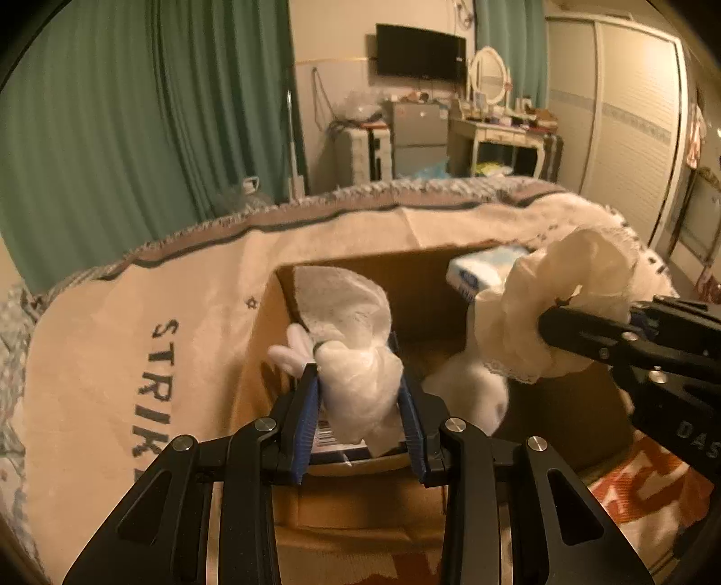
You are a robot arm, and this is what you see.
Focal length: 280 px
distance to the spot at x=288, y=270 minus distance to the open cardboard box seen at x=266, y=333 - 0.03m
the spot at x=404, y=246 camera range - 0.37m
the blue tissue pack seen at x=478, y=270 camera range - 0.16m
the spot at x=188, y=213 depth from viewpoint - 1.61m
